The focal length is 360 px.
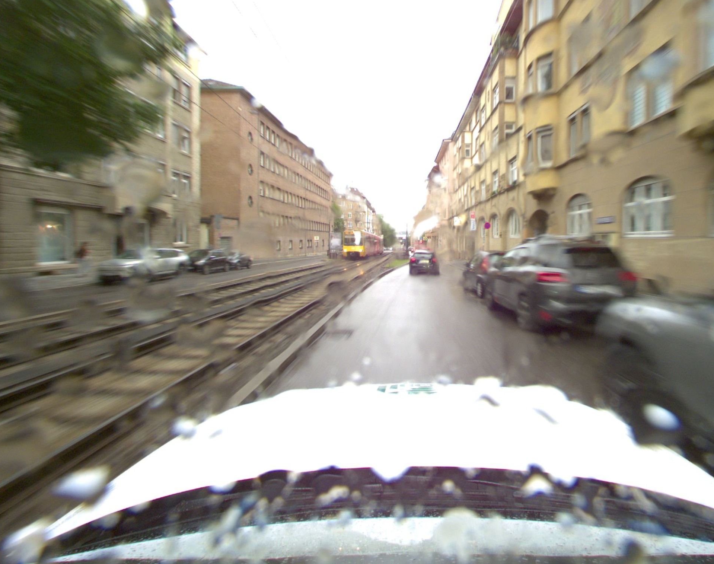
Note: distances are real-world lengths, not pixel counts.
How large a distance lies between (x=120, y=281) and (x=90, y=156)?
6.09 metres

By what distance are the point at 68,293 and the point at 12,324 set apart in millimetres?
7488

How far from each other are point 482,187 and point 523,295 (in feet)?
89.9

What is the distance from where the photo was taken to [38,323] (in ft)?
27.5

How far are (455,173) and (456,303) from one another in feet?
137

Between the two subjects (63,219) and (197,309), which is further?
(63,219)

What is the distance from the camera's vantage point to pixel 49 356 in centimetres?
609

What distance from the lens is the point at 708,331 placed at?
201 centimetres

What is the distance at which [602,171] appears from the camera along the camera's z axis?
1105 centimetres

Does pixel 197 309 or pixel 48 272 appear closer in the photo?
pixel 197 309

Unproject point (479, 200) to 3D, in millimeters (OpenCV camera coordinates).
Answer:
(11187, -7230, 31087)

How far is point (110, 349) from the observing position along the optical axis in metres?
6.26

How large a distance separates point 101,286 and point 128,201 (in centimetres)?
709

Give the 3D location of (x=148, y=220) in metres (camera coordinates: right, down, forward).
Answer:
(-12.98, -3.96, 24.50)

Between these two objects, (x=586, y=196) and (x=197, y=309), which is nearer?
(x=197, y=309)

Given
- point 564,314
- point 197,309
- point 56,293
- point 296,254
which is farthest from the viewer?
point 296,254

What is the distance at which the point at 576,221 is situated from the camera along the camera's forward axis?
1334 cm

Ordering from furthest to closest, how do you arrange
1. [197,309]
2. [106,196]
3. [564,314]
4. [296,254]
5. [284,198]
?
[296,254], [284,198], [106,196], [197,309], [564,314]

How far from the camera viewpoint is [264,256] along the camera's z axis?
43052mm

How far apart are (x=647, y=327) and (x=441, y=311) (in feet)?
20.0

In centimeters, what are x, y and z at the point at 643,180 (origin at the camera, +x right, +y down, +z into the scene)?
(824, -285, 921)

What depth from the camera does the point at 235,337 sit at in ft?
23.6

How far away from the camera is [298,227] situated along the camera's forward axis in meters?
56.2
